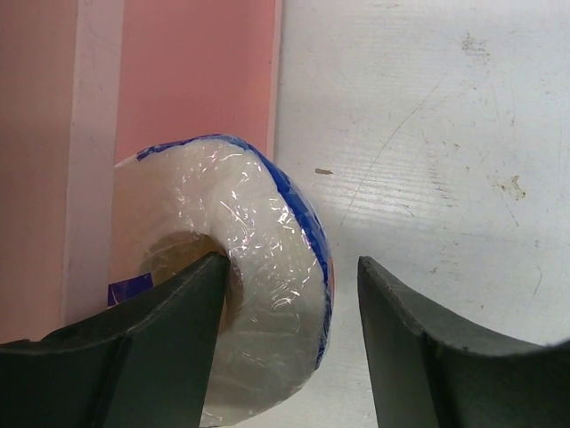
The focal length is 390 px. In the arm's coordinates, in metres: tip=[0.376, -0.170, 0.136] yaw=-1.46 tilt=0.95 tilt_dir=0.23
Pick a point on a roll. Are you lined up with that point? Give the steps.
Roll: at (206, 200)
Going straight down, the gripper lands at: (289, 262)
Offset right in the image: about -0.027 m
Offset up in the image: about 0.022 m
Image right, in the arm's axes = (cos(yaw), sin(yaw)) = (cos(-1.46), sin(-1.46)) = (0.111, -0.994)
Image up, in the arm's axes = (-sin(yaw), cos(yaw)) = (0.994, 0.111)
Move = offset right * image right + offset up * image up = -0.027 * (0.111, -0.994) + 0.022 * (0.994, 0.111) = (0.019, 0.029) m
Goal = tip + move = (0.376, -0.170) + (0.019, 0.029) = (0.395, -0.141) m
Length of the move = sqrt(0.019^2 + 0.029^2) = 0.035 m
Lined up (within 0.02 m)? 0.035 >= 0.02, so no
